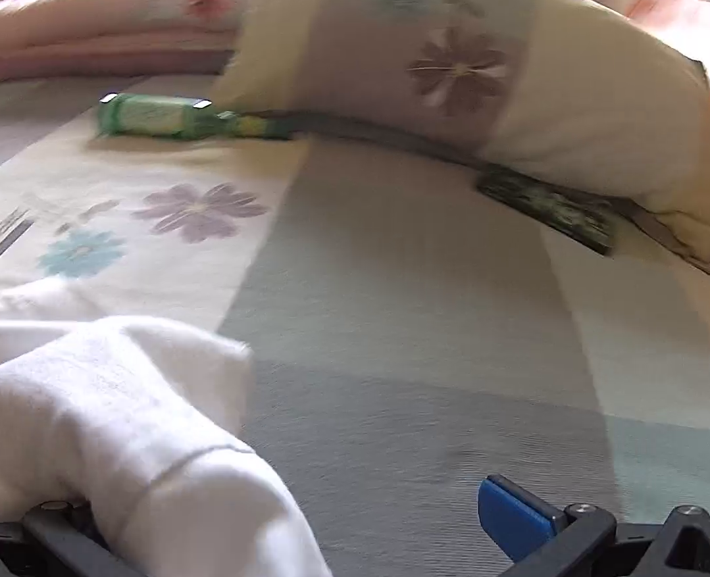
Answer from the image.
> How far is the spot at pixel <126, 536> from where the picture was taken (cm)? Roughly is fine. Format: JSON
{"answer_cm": 8}
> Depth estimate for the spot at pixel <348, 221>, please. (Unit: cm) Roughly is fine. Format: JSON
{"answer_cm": 39}
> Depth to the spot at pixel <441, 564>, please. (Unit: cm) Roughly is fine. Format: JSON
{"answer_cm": 18}
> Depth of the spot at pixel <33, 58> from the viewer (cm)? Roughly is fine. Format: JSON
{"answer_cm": 71}
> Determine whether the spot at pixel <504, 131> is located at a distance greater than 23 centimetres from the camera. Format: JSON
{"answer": true}
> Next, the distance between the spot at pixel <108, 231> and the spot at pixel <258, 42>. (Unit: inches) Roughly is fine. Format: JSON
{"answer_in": 12}
